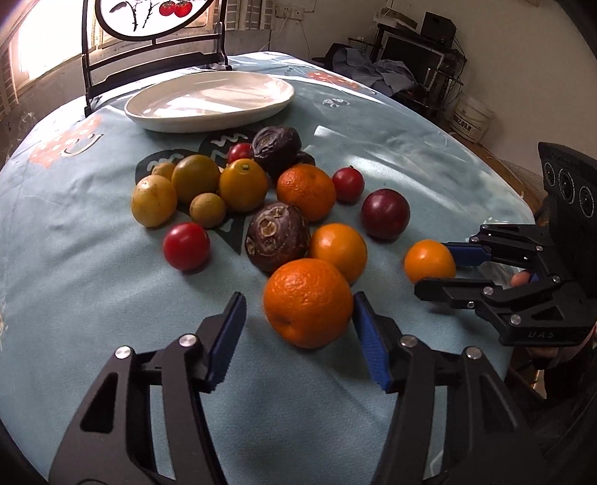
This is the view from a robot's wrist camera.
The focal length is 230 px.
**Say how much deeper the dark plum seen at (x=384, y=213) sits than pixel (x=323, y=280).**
2.2 inches

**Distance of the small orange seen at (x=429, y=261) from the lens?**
5.2 inches

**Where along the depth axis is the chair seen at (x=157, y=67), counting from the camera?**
13.8 inches

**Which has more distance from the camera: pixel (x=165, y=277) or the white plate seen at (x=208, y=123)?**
the white plate seen at (x=208, y=123)

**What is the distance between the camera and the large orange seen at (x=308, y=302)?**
3.8 inches

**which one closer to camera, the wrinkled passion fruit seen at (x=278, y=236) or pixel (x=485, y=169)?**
the wrinkled passion fruit seen at (x=278, y=236)

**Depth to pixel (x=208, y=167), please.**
6.2 inches

